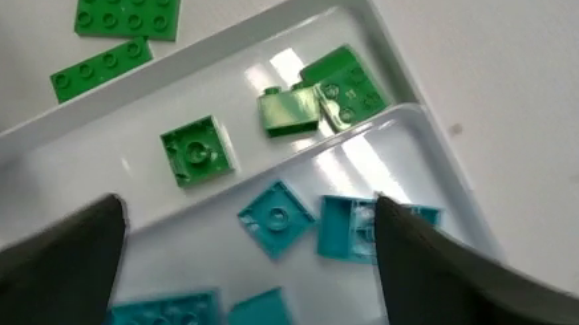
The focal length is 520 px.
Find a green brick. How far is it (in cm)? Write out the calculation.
Pixel: (121, 12)
Opposite edges: (77, 8), (177, 15)
Span in the image = √((177 − 77)² + (15 − 8)²) = 100 px
Actual span ≈ 6.4 cm
Distance from the camera = focal length × actual span / span in the image = 520 × 6.4 / 100 = 33.3 cm
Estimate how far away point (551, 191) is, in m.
0.297
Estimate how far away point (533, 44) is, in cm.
30.8
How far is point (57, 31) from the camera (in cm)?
33.0
